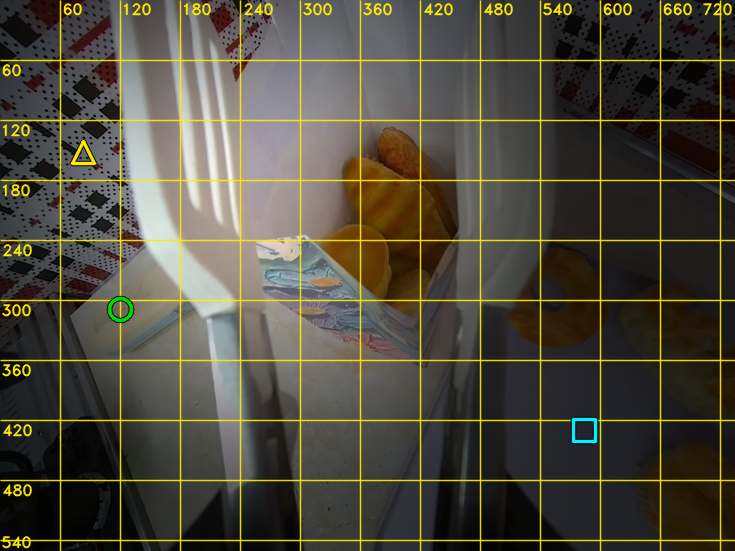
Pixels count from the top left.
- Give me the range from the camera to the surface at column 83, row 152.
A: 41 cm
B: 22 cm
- A: 41 cm
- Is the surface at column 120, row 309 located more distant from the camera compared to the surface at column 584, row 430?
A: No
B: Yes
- B: Yes
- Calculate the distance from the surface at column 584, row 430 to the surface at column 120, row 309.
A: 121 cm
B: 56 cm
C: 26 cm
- B: 56 cm
